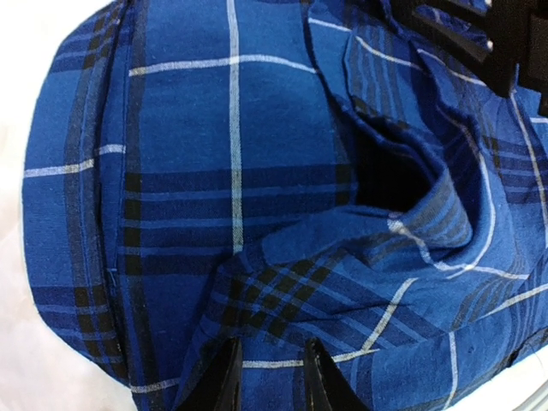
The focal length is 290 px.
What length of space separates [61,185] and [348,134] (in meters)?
0.107

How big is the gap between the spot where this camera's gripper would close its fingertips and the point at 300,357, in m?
0.015

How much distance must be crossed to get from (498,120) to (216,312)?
0.190 metres

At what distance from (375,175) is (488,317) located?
0.329 feet

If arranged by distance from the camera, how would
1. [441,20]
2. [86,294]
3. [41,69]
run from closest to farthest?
[86,294] → [41,69] → [441,20]

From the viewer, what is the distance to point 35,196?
82mm

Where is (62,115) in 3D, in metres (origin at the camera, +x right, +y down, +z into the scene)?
(-0.079, -0.032, 0.086)

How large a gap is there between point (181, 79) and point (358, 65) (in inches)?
3.04

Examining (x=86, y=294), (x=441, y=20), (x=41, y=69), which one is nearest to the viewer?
(x=86, y=294)

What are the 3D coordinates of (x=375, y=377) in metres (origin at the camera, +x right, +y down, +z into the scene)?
(0.046, 0.078, 0.108)

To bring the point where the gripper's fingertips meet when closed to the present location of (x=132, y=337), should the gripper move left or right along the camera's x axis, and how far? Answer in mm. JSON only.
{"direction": "left", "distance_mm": 50}

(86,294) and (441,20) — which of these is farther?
(441,20)

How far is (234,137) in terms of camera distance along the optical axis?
4.00 inches

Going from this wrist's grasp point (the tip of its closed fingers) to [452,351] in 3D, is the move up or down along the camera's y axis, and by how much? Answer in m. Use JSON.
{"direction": "down", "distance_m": 0.020}

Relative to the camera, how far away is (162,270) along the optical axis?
9.5 cm

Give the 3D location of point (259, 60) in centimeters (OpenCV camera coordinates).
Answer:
(-0.5, -5.5, 10.4)

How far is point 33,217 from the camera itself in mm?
82

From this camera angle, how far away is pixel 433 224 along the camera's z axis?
0.244 feet

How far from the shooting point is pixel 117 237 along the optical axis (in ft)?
0.308

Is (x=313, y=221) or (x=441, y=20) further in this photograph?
(x=441, y=20)

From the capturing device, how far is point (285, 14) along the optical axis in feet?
0.389

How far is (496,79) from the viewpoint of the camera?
101mm

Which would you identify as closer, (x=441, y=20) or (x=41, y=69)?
(x=41, y=69)

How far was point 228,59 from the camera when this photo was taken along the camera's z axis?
0.338 ft

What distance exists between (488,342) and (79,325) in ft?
0.610

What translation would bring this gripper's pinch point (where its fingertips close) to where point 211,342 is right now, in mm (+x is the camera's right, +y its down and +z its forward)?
(-22, -3, 0)

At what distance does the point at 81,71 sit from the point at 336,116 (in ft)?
0.337
